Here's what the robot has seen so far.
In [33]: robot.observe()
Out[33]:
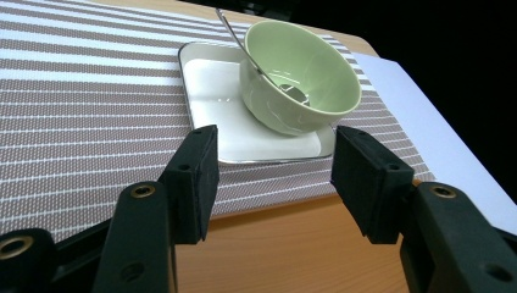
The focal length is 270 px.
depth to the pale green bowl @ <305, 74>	298mm
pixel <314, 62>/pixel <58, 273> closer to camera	pixel <58, 273>
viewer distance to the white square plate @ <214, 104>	260mm
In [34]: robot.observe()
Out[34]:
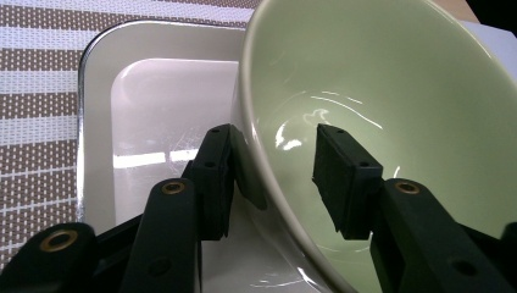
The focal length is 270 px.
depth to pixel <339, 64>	124mm
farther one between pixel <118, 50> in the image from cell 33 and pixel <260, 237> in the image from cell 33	pixel <118, 50> in the image from cell 33
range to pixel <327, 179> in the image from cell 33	263mm
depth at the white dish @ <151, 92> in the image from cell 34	122mm
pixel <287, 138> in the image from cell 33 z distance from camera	270mm
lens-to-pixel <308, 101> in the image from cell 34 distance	134mm
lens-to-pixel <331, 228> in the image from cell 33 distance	228mm
